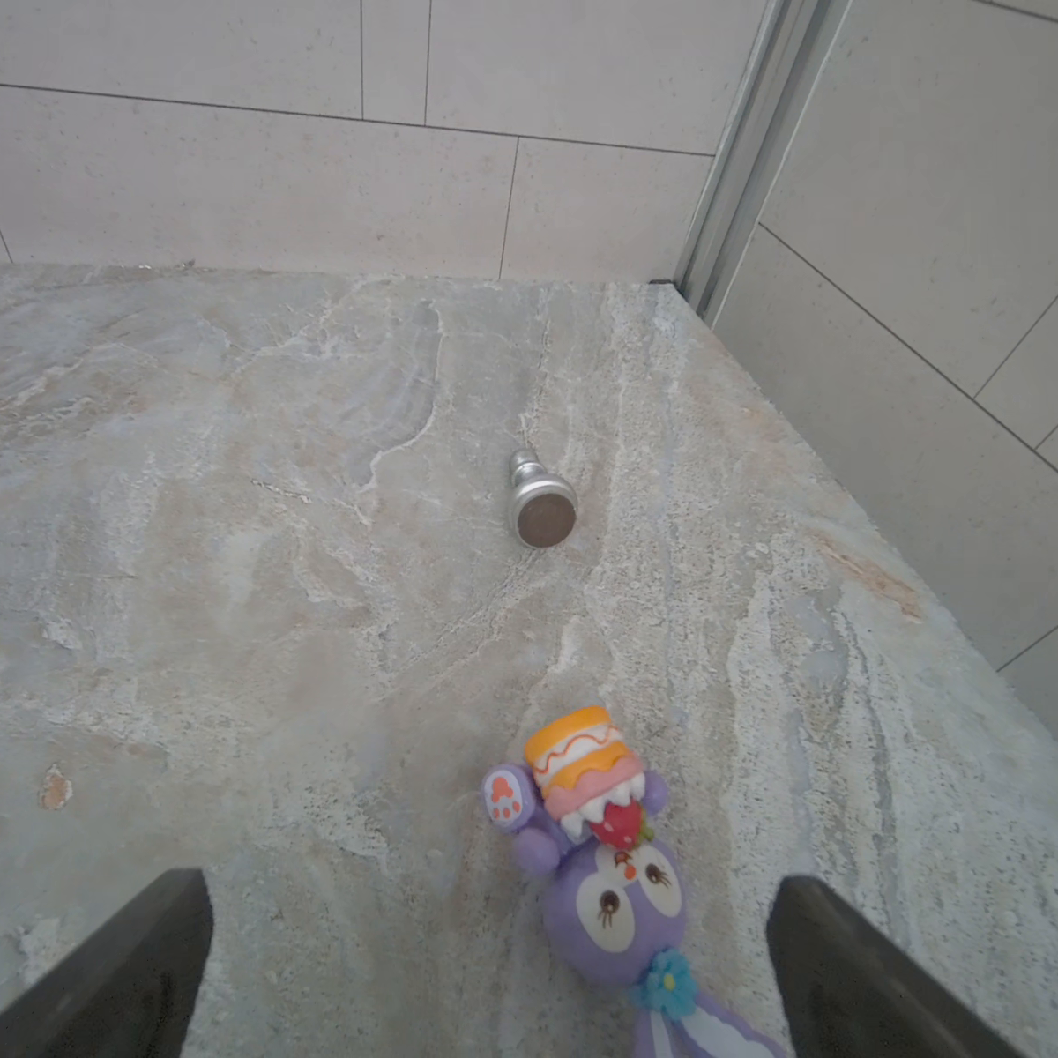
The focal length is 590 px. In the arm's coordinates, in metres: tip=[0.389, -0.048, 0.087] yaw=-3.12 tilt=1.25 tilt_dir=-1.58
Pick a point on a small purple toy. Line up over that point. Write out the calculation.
Small purple toy: pixel (614, 916)
Going straight down, the gripper lands at: (456, 1007)
Gap right in the picture ≈ 0.035 m
Gap up in the picture ≈ 0.012 m
Picture right, in the arm's axes = (cos(yaw), sin(yaw)) = (cos(-3.12), sin(-3.12)) = (-1.000, -0.022)
Picture up, in the arm's axes = (-sin(yaw), cos(yaw)) = (0.022, -1.000)
Move = gap right · picture right + gap up · picture up = 0.035 · (-1.000, -0.022) + 0.012 · (0.022, -1.000) = (-0.035, -0.013) m
Target = tip + move = (0.389, -0.048) + (-0.035, -0.013) = (0.354, -0.061) m
Distance to move = √((-0.035)² + (-0.013)²) = 0.037 m
Lined up already (within 0.02 m)? 0.037 ≥ 0.02, so no
